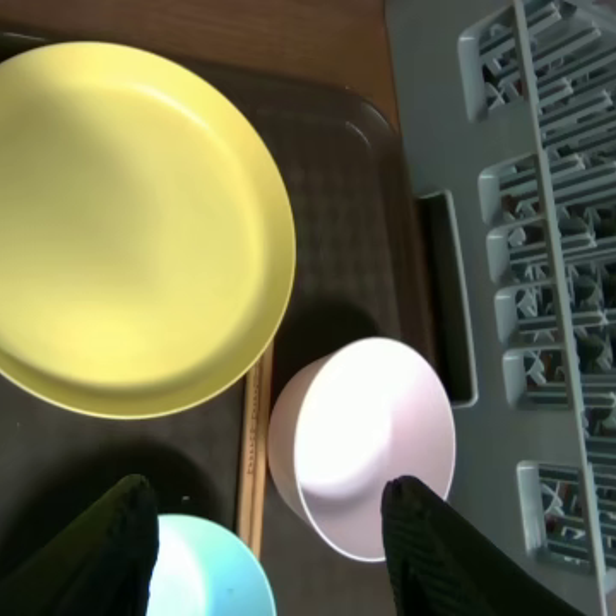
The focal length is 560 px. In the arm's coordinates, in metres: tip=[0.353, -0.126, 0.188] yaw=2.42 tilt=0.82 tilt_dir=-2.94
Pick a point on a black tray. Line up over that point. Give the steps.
Black tray: pixel (26, 459)
Spot straight below the gripper: (36, 440)
Gap right in the image ≈ -0.004 m
Gap up in the image ≈ -0.009 m
Image right, in the arm's axes = (cos(yaw), sin(yaw)) = (cos(2.42), sin(2.42)) = (-0.751, 0.661)
Image up, in the arm's axes = (-sin(yaw), cos(yaw)) = (-0.661, -0.751)
Move = gap right * image right + gap up * image up = -0.004 * (-0.751, 0.661) + (-0.009) * (-0.661, -0.751) = (0.009, 0.004) m
Goal = tip + move = (0.353, -0.126) + (0.009, 0.004) = (0.362, -0.122) m
Length of the move = sqrt(0.009^2 + 0.004^2) = 0.010 m
Lined up already (within 0.02 m)? 0.010 < 0.02, so yes
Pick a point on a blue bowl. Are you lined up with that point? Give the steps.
Blue bowl: pixel (207, 582)
Spot straight below the gripper: (36, 440)
Gap right in the image ≈ 0.083 m
Gap up in the image ≈ -0.071 m
Image right, in the arm's axes = (cos(yaw), sin(yaw)) = (cos(2.42), sin(2.42)) = (-0.751, 0.661)
Image up, in the arm's axes = (-sin(yaw), cos(yaw)) = (-0.661, -0.751)
Move = gap right * image right + gap up * image up = 0.083 * (-0.751, 0.661) + (-0.071) * (-0.661, -0.751) = (-0.015, 0.108) m
Goal = tip + move = (0.353, -0.126) + (-0.015, 0.108) = (0.338, -0.018) m
Length of the move = sqrt((-0.015)^2 + 0.108^2) = 0.109 m
Lined up (within 0.02 m)? 0.109 >= 0.02, so no
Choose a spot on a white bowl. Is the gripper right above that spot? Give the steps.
White bowl: pixel (360, 433)
Spot straight below the gripper: (36, 440)
Gap right in the image ≈ 0.191 m
Gap up in the image ≈ -0.001 m
Image right, in the arm's axes = (cos(yaw), sin(yaw)) = (cos(2.42), sin(2.42)) = (-0.751, 0.661)
Image up, in the arm's axes = (-sin(yaw), cos(yaw)) = (-0.661, -0.751)
Move = gap right * image right + gap up * image up = 0.191 * (-0.751, 0.661) + (-0.001) * (-0.661, -0.751) = (-0.143, 0.127) m
Goal = tip + move = (0.353, -0.126) + (-0.143, 0.127) = (0.210, 0.001) m
Length of the move = sqrt((-0.143)^2 + 0.127^2) = 0.191 m
Lined up (within 0.02 m)? 0.191 >= 0.02, so no
